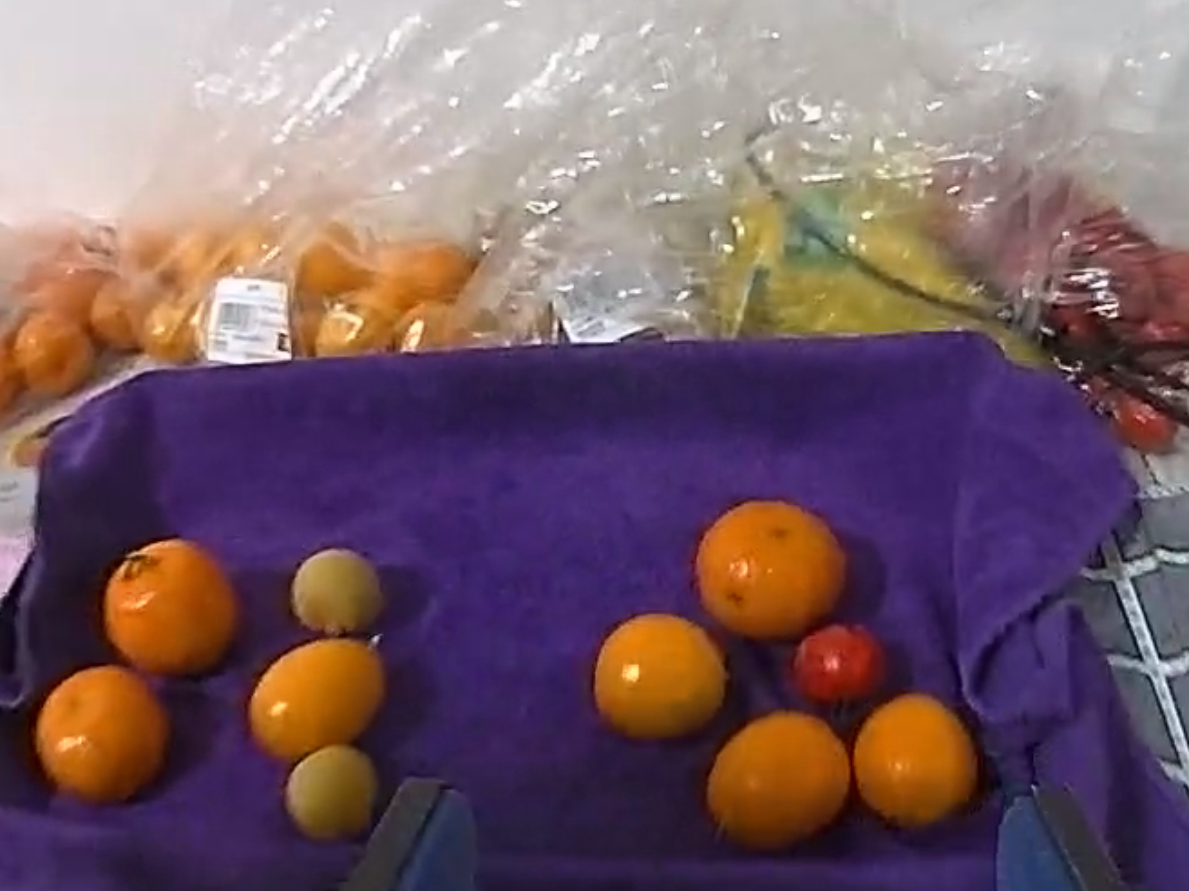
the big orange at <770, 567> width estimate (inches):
1.7
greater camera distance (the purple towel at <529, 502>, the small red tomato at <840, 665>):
purple towel
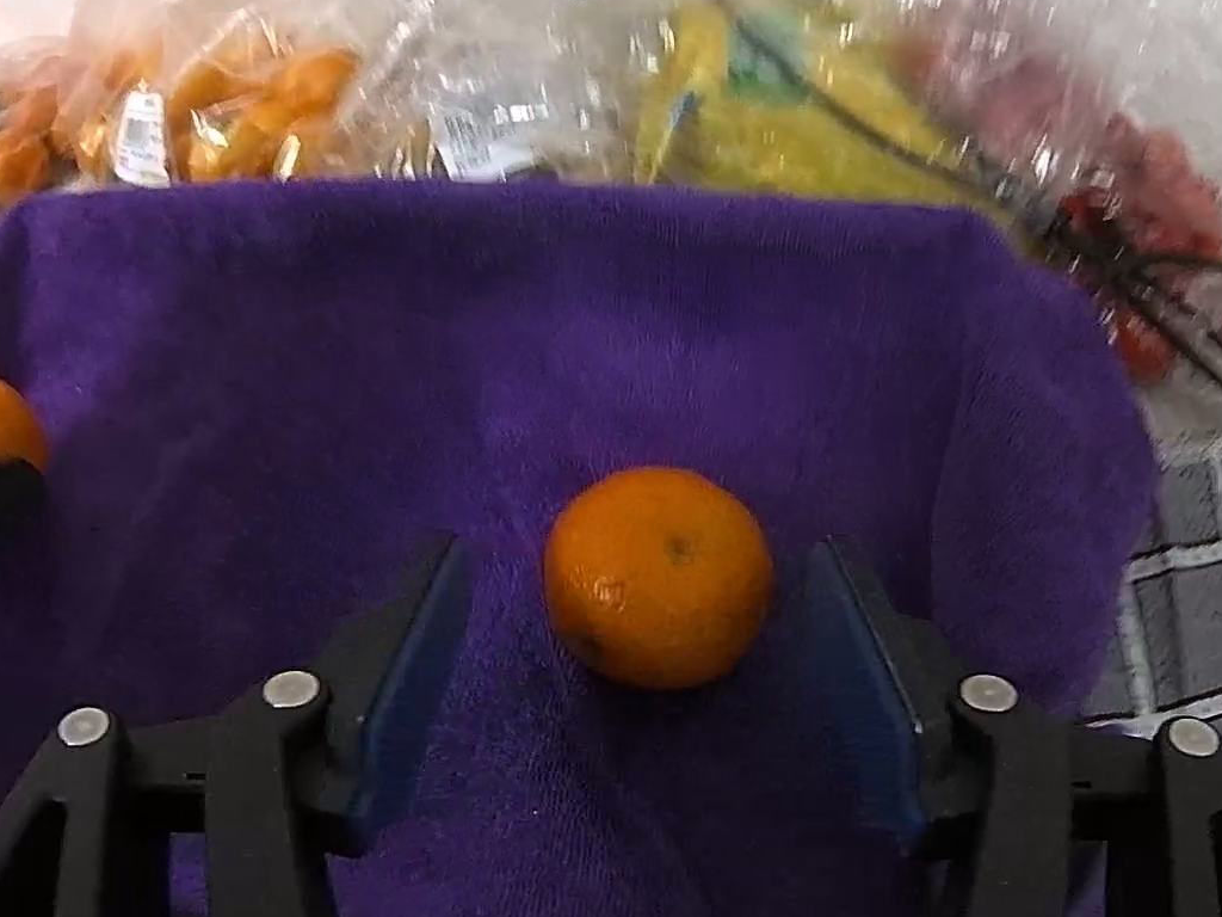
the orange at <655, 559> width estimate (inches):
1.6
